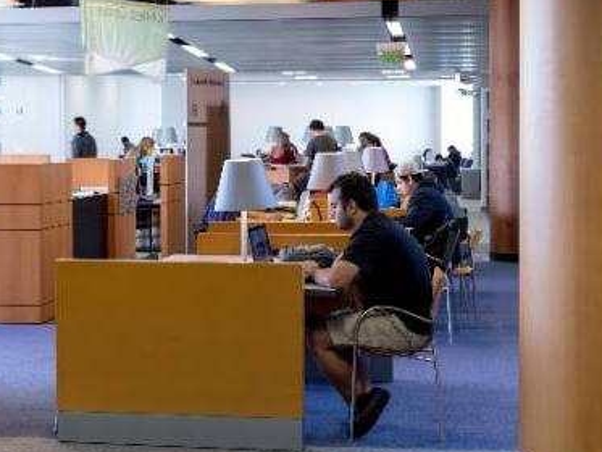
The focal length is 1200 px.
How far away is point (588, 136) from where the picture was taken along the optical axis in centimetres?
466

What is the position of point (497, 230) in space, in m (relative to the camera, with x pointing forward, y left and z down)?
(13.78, -2.25, 0.04)

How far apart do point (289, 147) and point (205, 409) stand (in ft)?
31.8

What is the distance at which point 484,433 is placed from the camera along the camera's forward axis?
19.1ft

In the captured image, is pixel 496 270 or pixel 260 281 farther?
pixel 496 270

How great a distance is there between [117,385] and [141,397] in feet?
0.42

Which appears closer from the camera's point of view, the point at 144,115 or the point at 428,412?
the point at 428,412

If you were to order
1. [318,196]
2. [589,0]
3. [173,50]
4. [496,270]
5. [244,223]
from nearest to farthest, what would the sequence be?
[589,0], [244,223], [318,196], [496,270], [173,50]

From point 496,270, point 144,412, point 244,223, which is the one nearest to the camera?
point 144,412

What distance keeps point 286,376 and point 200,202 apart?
585 centimetres

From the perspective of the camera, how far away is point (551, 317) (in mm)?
4818

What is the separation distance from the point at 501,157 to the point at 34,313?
6271 mm

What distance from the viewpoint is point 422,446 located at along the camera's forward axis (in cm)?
556

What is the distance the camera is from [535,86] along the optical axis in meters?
4.84

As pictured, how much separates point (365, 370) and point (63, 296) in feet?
5.06

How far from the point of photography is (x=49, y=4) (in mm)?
16441

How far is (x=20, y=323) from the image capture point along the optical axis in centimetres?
913

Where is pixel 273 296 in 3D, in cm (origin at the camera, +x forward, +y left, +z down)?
(542, 12, 32)

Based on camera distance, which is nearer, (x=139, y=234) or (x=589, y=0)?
(x=589, y=0)

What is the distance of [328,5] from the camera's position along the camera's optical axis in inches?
617

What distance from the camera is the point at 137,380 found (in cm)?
550

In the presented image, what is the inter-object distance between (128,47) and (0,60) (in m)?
12.7

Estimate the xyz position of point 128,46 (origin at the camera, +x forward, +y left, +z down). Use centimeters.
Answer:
(1185, 171, -178)
